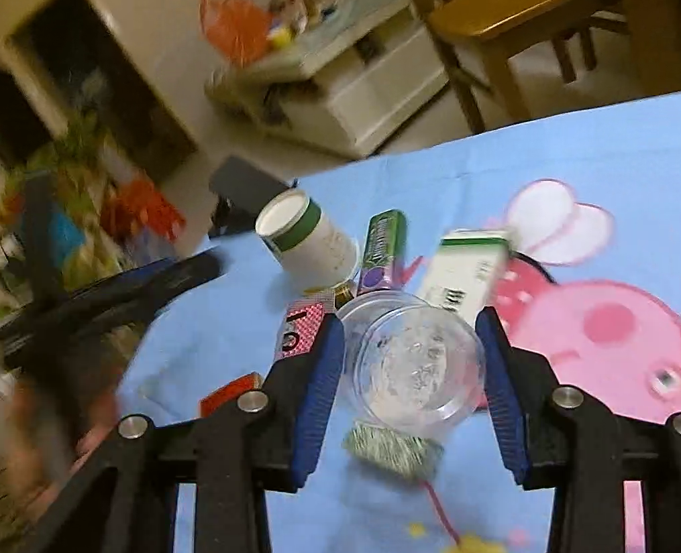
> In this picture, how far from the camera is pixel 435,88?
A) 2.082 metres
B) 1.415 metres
B) 1.415 metres
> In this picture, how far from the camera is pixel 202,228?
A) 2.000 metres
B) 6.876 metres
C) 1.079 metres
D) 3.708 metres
A) 2.000 metres
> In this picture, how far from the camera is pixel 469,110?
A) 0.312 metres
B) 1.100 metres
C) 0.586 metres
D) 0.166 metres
B) 1.100 metres
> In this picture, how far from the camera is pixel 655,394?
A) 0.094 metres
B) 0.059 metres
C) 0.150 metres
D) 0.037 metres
C) 0.150 metres
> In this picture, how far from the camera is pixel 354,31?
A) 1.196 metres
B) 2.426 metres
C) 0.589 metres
A) 1.196 metres
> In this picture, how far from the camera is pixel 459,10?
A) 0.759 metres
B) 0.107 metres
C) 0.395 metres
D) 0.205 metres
A) 0.759 metres
